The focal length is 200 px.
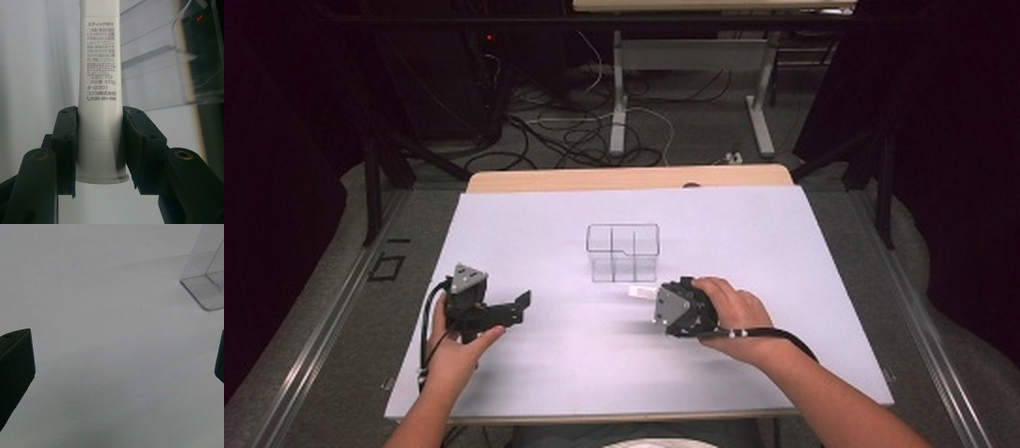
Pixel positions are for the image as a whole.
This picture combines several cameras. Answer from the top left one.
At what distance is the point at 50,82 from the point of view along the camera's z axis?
0.161 meters

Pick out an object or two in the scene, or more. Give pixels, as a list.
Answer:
- white glue stick [100, 93]

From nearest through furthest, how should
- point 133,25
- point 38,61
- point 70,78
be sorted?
1. point 38,61
2. point 70,78
3. point 133,25

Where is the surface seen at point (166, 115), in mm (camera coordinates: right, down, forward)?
(72, 4, 291)

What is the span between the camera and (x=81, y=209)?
0.163 meters

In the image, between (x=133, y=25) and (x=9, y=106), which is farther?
(x=133, y=25)

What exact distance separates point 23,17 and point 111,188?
0.551 feet

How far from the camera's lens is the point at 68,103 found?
0.171 m

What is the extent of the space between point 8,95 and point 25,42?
0.153ft

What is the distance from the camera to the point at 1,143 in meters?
0.124

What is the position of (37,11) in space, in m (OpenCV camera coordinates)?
(-0.063, -0.085, 0.163)

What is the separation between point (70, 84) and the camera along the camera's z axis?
0.176 meters

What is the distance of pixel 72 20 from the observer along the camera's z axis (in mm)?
191

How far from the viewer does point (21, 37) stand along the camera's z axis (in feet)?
0.485

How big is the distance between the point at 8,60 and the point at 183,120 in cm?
26.6

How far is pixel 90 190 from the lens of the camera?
0.173m

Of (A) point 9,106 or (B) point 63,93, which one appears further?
(B) point 63,93
